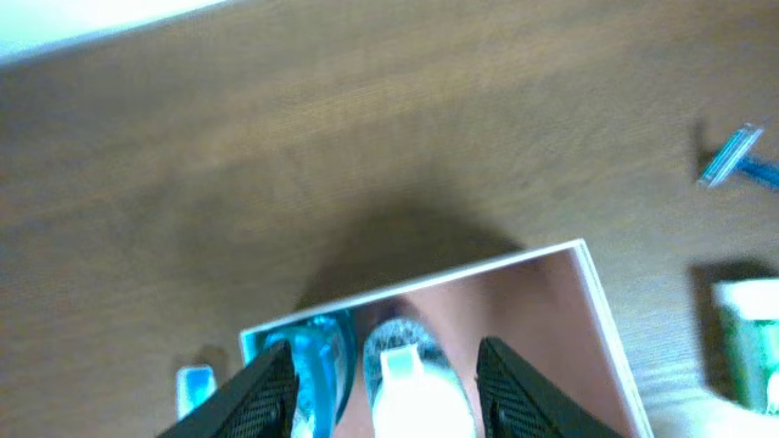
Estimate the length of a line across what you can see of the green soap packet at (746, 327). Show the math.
Real span ≈ 8.5 cm
Opposite edges: (746, 281), (746, 406)
Span in the image = 406 - 281 = 125 px
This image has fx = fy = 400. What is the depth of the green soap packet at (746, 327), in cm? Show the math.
Distance from the camera = focal length × real span / span in the image = 400 × 8.5 / 125 = 27.2 cm
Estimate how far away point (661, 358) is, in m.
0.287
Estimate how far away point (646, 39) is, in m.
0.316
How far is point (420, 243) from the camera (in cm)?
30.7
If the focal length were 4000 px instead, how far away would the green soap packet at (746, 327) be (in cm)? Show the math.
Distance from the camera = focal length × real span / span in the image = 4000 × 8.5 / 125 = 272.0 cm
